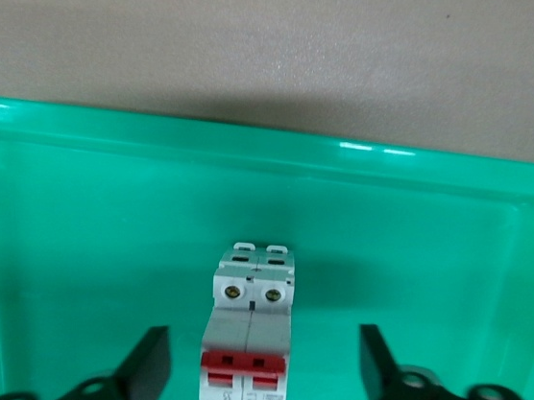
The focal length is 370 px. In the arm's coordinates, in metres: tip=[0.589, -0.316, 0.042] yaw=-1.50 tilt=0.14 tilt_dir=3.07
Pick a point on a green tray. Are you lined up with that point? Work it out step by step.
Green tray: pixel (111, 211)
Spot straight below the gripper: (264, 336)
Error right in the image ≈ -0.084 m
Error up in the image ≈ 0.044 m
Image right, in the arm's axes = (cos(yaw), sin(yaw)) = (cos(-1.50), sin(-1.50)) = (0.071, -0.997)
Image up, in the arm's axes = (-sin(yaw), cos(yaw)) = (0.997, 0.071)
Move = error right × image right + error up × image up = -0.084 × (0.071, -0.997) + 0.044 × (0.997, 0.071) = (0.038, 0.087) m
New position = tip + move = (0.589, -0.316) + (0.038, 0.087) = (0.627, -0.229) m
Distance to move = √(0.038² + 0.087²) = 0.095 m
Lined up (within 0.02 m)? 0.095 ≥ 0.02, so no
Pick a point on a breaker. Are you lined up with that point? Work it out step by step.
Breaker: pixel (246, 339)
Spot straight below the gripper: (264, 336)
Error right in the image ≈ -0.005 m
Error up in the image ≈ 0.007 m
Image right, in the arm's axes = (cos(yaw), sin(yaw)) = (cos(-1.50), sin(-1.50)) = (0.071, -0.997)
Image up, in the arm's axes = (-sin(yaw), cos(yaw)) = (0.997, 0.071)
Move = error right × image right + error up × image up = -0.005 × (0.071, -0.997) + 0.007 × (0.997, 0.071) = (0.007, 0.005) m
New position = tip + move = (0.589, -0.316) + (0.007, 0.005) = (0.596, -0.311) m
Distance to move = √(0.007² + 0.005²) = 0.009 m
Lined up (within 0.02 m)? 0.009 < 0.02, so yes
